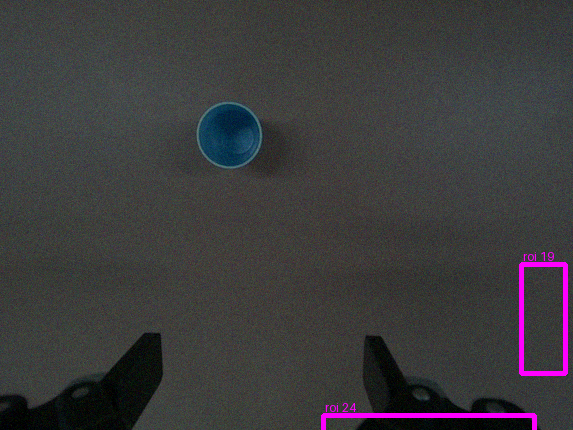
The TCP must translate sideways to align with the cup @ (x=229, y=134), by 7.4 centimeters left.
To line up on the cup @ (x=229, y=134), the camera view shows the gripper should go up.
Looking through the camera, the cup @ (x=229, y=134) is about 52.0 centimeters away.
